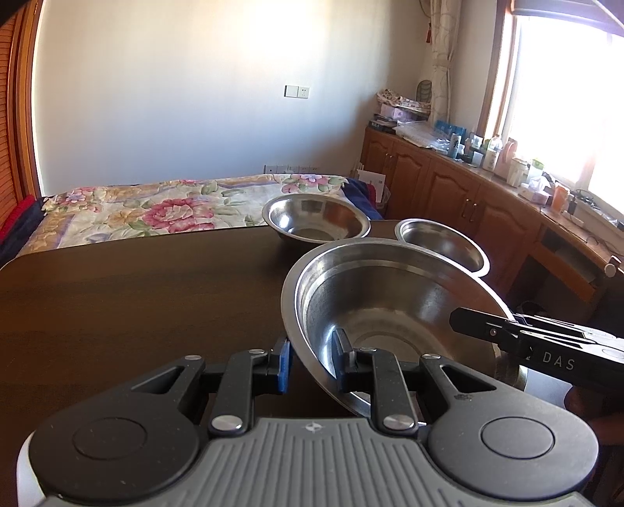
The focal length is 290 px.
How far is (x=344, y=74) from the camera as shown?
1765 millimetres

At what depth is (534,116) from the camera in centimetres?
122.0

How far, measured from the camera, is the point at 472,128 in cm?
156.5

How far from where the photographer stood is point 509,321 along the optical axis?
0.483ft

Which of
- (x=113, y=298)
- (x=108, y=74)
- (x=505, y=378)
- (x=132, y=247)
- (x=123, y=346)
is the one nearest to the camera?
(x=505, y=378)

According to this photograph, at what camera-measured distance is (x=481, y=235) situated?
4.091 ft

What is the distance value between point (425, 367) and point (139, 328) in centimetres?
23.7

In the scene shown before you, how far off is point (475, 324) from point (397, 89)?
238.5 centimetres

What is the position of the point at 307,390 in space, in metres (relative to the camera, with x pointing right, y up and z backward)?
(-0.005, -0.088, -0.200)

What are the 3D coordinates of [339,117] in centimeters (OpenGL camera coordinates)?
(18.4, 114.3, -196.6)

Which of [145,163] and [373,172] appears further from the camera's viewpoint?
[373,172]

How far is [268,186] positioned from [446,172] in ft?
3.145

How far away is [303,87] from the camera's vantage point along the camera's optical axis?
1748 millimetres

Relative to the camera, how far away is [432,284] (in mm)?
220

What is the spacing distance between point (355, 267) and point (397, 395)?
154 mm

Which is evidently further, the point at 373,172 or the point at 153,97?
the point at 373,172

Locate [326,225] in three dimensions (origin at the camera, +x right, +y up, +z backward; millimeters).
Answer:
(16, 60, -387)

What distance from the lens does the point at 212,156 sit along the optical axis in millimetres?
1827

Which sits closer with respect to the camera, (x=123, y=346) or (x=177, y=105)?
(x=123, y=346)

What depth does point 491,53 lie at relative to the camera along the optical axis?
47.49 inches

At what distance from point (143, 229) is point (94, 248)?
2.027 feet

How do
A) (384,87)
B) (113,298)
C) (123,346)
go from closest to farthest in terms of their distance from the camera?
(123,346)
(113,298)
(384,87)

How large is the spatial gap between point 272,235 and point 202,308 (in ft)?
0.513
